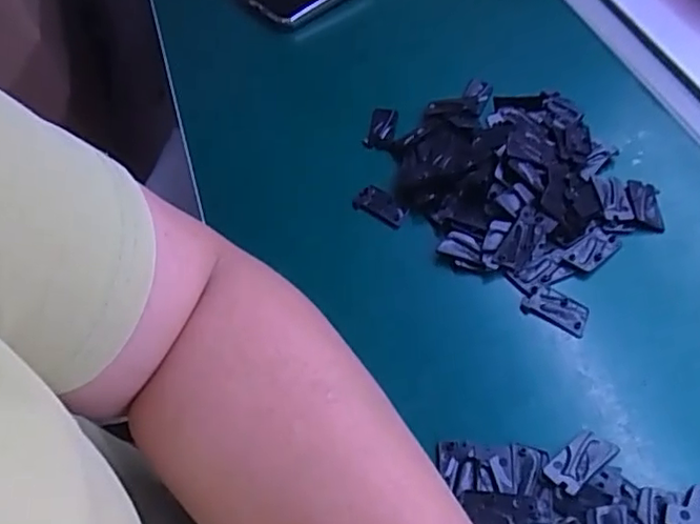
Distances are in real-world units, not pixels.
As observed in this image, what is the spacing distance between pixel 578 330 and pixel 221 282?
0.594ft

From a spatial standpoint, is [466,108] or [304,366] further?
[466,108]

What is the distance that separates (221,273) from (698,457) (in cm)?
22.5

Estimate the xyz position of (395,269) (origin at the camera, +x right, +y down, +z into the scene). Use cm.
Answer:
(2.6, 0.5, 37.0)

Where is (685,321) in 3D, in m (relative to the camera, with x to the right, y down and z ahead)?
(0.169, 0.030, 0.325)

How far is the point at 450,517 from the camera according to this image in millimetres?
219

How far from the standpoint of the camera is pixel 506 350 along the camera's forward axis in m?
0.33

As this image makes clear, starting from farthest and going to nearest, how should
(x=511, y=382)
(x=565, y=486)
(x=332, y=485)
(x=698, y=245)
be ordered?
(x=698, y=245) → (x=511, y=382) → (x=565, y=486) → (x=332, y=485)

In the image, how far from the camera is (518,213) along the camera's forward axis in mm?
348

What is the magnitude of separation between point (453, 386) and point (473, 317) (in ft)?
0.14

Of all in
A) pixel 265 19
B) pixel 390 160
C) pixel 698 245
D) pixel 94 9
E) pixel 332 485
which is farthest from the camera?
pixel 94 9

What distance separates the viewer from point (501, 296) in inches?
13.55

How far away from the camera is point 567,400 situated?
0.31m

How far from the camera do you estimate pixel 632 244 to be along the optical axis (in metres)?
0.35

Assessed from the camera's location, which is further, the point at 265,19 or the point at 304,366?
the point at 265,19

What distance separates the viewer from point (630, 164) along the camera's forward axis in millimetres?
386

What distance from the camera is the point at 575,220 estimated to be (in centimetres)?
35.2

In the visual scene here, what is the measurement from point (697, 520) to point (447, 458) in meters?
0.10

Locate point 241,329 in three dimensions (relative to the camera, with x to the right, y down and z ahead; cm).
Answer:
(-4.2, 2.7, 25.3)

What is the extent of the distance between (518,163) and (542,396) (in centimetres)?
12.7

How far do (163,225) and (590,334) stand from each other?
21.3 centimetres

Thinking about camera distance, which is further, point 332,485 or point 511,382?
point 511,382

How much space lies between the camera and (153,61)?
97.0cm
